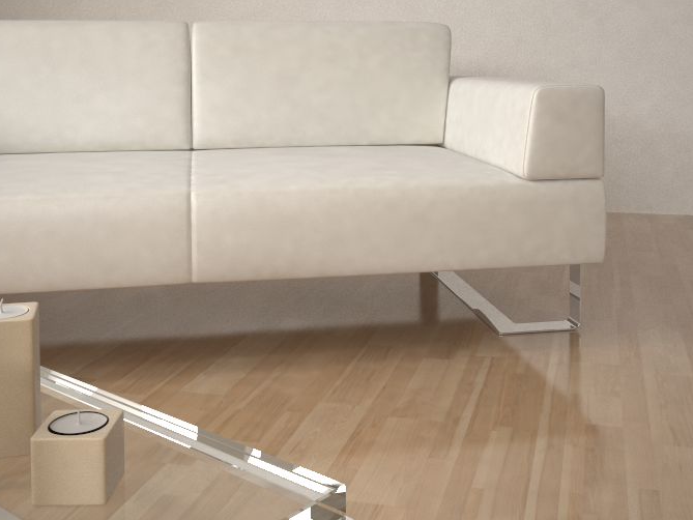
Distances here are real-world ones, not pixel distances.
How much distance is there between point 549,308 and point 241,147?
898mm

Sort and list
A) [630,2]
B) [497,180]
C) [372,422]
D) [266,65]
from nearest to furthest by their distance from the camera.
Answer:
[372,422], [497,180], [266,65], [630,2]

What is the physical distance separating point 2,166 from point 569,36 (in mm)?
2368

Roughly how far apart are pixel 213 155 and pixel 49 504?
1429mm

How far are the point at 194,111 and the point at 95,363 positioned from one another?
0.72 meters

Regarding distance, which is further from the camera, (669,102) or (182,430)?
(669,102)

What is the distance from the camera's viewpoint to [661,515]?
1.34 meters

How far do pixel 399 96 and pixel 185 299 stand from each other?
786 mm

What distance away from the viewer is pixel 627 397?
1762 mm

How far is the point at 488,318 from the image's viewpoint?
7.37ft

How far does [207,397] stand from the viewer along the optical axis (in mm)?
1795

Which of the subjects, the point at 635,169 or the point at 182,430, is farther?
the point at 635,169

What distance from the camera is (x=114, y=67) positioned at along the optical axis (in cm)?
234

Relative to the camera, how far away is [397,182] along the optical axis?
189 centimetres

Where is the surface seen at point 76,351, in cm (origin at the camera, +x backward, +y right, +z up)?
(-207, -59, -19)

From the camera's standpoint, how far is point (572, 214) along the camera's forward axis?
1.95 metres

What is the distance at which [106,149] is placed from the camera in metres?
2.35

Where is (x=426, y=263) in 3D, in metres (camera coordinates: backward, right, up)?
(-1.92, 0.17, -0.01)

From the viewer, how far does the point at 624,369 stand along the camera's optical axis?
1.91 meters

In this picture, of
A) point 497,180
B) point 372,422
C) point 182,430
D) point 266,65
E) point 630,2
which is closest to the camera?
point 182,430

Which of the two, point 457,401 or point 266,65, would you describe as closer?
point 457,401

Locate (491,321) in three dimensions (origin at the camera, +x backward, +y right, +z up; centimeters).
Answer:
(-222, 35, -14)

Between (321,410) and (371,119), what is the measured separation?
977 mm
